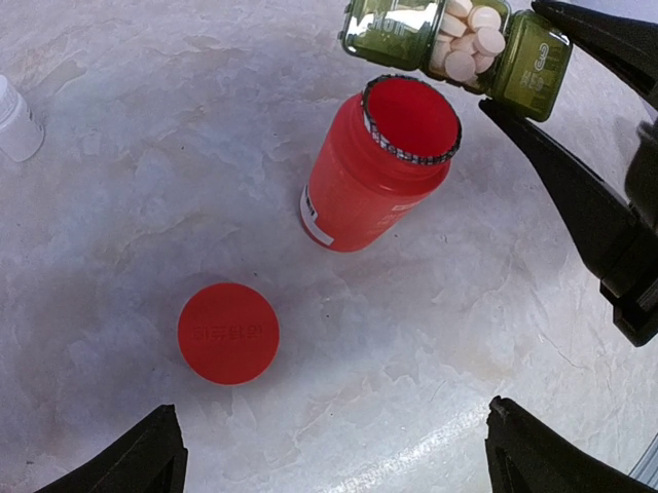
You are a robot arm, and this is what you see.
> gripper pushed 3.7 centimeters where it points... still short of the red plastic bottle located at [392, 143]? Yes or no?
Yes.
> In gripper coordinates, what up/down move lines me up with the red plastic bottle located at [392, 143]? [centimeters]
Up by 6.6 centimeters.
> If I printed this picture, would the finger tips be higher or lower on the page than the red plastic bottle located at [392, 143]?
Lower.
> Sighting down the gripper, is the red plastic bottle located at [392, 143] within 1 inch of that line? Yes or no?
No.
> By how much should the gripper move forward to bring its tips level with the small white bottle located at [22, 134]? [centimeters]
~11.5 centimeters.
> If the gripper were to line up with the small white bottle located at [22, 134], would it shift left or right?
Left.
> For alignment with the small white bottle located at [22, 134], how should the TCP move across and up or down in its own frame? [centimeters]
Left by 19.3 centimeters / up by 8.0 centimeters.
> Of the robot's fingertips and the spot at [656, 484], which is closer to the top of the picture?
The robot's fingertips.
